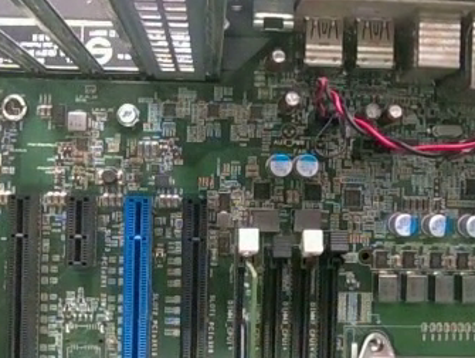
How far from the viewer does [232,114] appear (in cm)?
20.7

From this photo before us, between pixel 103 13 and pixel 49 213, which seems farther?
pixel 49 213

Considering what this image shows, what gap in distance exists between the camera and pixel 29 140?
0.202 metres

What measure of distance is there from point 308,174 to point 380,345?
0.070 metres

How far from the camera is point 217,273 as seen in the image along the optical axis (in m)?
0.204

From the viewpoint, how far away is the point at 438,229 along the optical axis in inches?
7.93

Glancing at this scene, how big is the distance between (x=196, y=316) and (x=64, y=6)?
0.116 metres

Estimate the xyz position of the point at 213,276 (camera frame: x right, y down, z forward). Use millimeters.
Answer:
(-9, 36, 204)

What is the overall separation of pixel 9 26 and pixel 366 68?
11.6 cm

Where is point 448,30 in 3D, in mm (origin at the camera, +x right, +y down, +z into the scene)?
(68, -48, 183)

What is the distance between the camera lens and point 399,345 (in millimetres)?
206

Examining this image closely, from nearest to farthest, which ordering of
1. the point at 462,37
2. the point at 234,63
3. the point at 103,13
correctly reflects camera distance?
the point at 103,13 < the point at 462,37 < the point at 234,63

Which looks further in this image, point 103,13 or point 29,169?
point 29,169

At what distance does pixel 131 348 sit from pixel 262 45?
0.118m

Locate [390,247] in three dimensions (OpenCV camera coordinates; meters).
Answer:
(0.057, 0.026, 0.208)

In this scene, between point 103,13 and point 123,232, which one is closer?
point 103,13

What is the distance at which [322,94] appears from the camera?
17.8 cm

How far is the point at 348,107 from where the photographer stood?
20.8 centimetres

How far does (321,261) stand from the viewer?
0.199 meters

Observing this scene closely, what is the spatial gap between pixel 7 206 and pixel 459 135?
16.7cm

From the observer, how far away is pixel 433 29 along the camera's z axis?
182 mm

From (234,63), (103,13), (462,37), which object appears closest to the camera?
(103,13)

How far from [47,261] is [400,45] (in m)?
0.147
